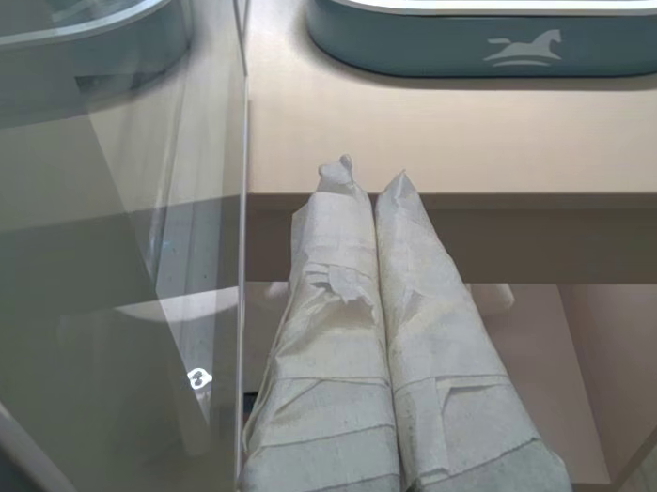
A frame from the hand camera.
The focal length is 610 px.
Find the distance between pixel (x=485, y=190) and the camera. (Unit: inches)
15.6 in

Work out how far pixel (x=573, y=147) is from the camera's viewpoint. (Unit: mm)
422 mm

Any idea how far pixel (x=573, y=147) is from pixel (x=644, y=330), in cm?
34.2 cm

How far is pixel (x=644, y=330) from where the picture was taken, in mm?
668 mm

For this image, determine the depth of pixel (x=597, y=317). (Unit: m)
0.794 m

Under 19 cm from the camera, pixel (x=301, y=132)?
no

